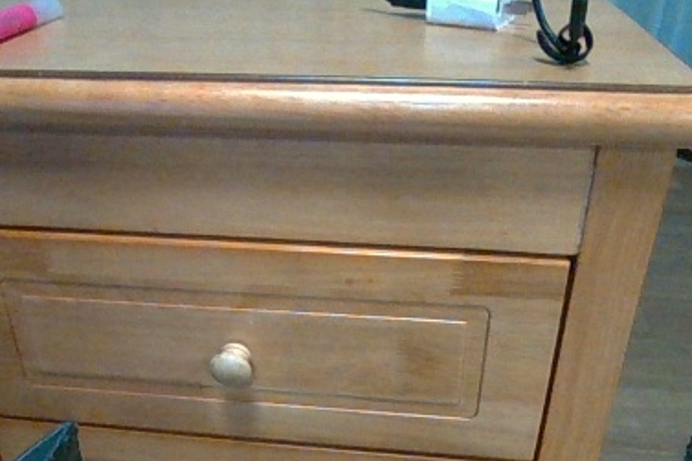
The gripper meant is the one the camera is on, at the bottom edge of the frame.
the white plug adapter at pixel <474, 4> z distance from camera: 17 inches
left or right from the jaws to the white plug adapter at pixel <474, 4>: right
